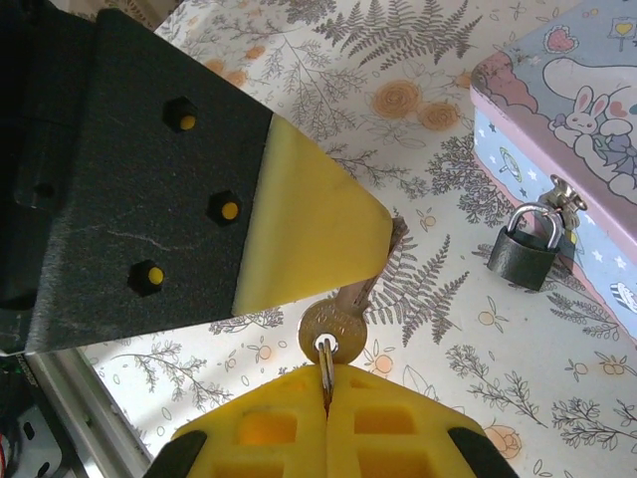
- What's the depth of the key at x=336, y=335 in this frame?
- I'd say 9.6 cm.
- What's the depth of the padlock at x=523, y=261 in this frame?
- I'd say 21.5 cm.
- What's the depth of the counter at x=447, y=349 in this frame?
- I'd say 23.0 cm.
- What's the depth of the surface at x=614, y=402 in this frame?
- I'd say 19.5 cm.
- What's the depth of the tin at x=557, y=110 in this frame?
- I'd say 18.8 cm.
